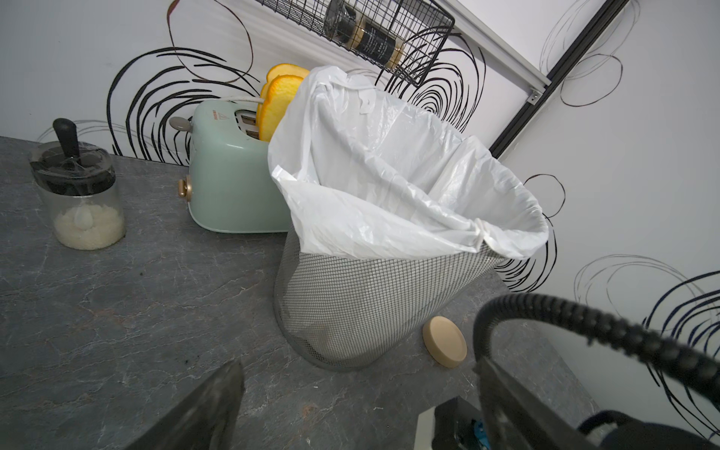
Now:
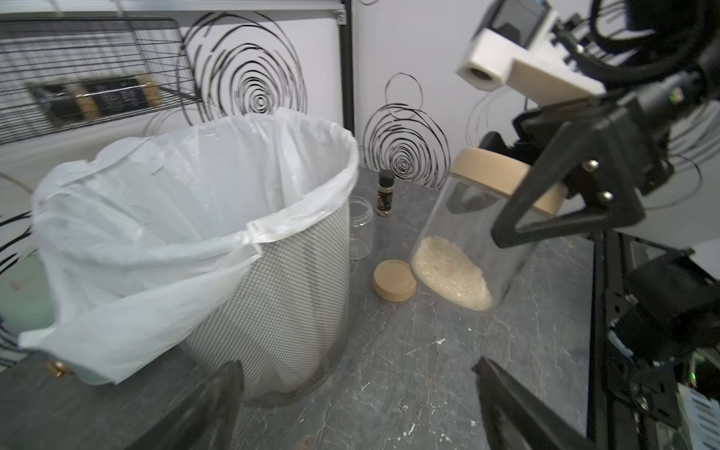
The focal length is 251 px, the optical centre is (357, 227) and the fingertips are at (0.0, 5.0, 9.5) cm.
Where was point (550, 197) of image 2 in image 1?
out of view
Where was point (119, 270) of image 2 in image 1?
[368, 176]
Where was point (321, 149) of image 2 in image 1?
[490, 193]
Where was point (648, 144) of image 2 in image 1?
out of view
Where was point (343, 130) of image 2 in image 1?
[530, 195]
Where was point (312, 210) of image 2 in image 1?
[522, 248]
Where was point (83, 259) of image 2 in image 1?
[352, 150]
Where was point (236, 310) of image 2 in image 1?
[384, 269]
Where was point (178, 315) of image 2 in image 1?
[385, 244]
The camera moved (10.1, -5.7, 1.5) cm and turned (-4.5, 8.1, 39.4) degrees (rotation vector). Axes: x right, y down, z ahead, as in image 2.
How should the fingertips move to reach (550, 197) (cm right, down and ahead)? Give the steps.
Same point in image 1: out of view, so can't triangulate
Depth: about 17.3 cm
Right of the camera = (x - centre x) * depth / focal length = (550 - 357) * 17.3 / 251 = 13.3 cm
Down from the camera = (y - centre y) * depth / focal length = (197 - 227) * 17.3 / 251 = -2.1 cm
Offset = (right, down, depth) - fingertips = (13.3, -2.1, 17.3) - (0.0, 5.0, 9.5) = (13.3, -7.1, 7.8) cm
Is that point where the fingertips would close? no
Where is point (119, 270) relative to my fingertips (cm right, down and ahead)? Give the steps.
Same point in image 1: (368, 176)
Lens distortion: small
With the camera's turn undone = (368, 176) rotated by (4.5, -8.1, -39.4) degrees = (292, 173)
Shift in x = 292 - 119 = 173 px
Pixels from centre = 292 - 357 = -65 px
Depth = (focal length * move right - pixels from centre * move ahead) / shift = (251 * 10.1 - (-65) * 1.5) / 173 = (2535.1 - (-97.5)) / 173 = 2632.6 / 173 = 15.2 cm
Right of the camera: about -14.5 cm
Down from the camera: about 2.4 cm
Offset = (right, down, depth) - fingertips = (-14.5, 2.4, 15.2) - (0.0, 5.0, 9.5) = (-14.5, -2.6, 5.7) cm
Is that point where the fingertips would close? no
